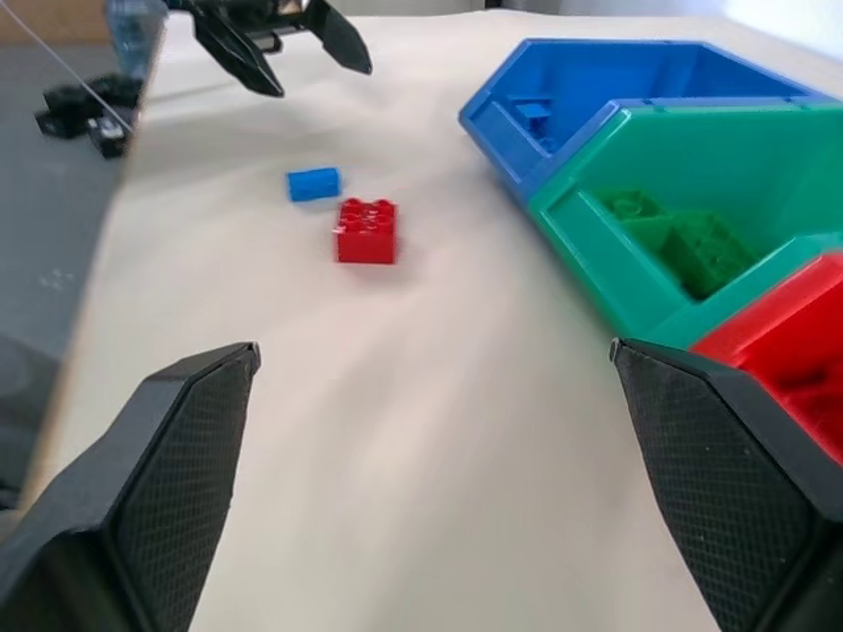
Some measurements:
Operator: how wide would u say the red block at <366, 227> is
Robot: Approximately 3.1 cm
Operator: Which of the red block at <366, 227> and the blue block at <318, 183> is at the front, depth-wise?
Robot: The red block
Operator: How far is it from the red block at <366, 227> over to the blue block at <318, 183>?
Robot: Approximately 6.4 cm
